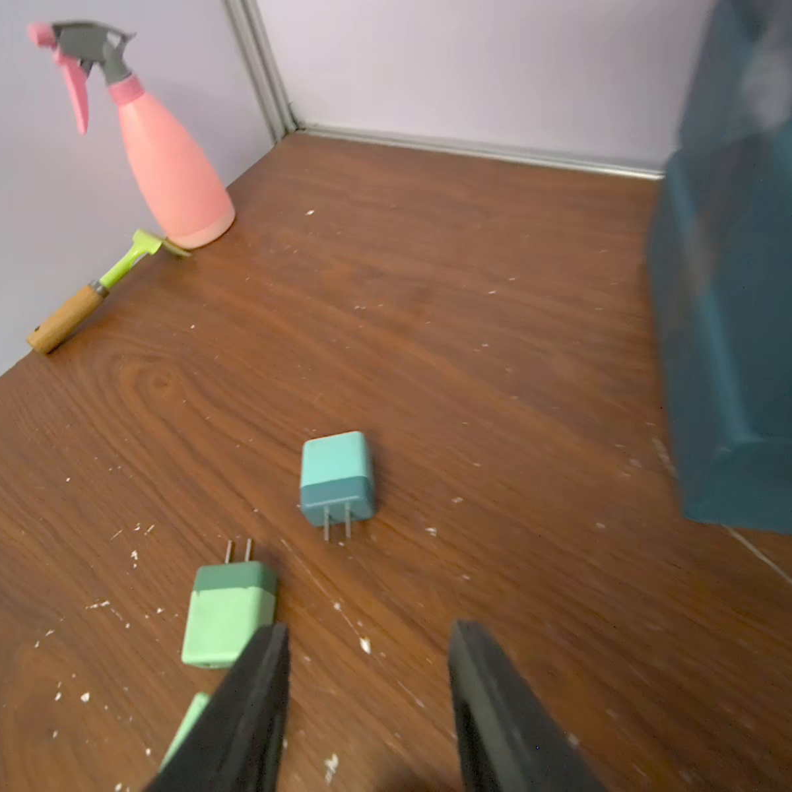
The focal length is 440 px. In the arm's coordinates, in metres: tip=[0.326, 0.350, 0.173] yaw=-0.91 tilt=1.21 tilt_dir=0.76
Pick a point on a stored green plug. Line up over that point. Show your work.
Stored green plug: pixel (235, 589)
Going straight down, the gripper lands at: (428, 743)
Gap right in the picture ≈ -0.092 m
Gap up in the picture ≈ 0.060 m
Picture right, in the arm's axes = (cos(yaw), sin(yaw)) = (cos(-0.91), sin(-0.91)) = (0.614, -0.790)
Picture up, in the arm's axes = (-sin(yaw), cos(yaw)) = (0.790, 0.614)
Move = gap right * picture right + gap up * picture up = -0.092 * (0.614, -0.790) + 0.060 * (0.790, 0.614) = (-0.009, 0.110) m
Target = tip + move = (0.326, 0.350) + (-0.009, 0.110) = (0.317, 0.460) m
Distance to move = sqrt((-0.009)^2 + 0.110^2) = 0.110 m
Lined up already (within 0.02 m)? 0.110 >= 0.02, so no
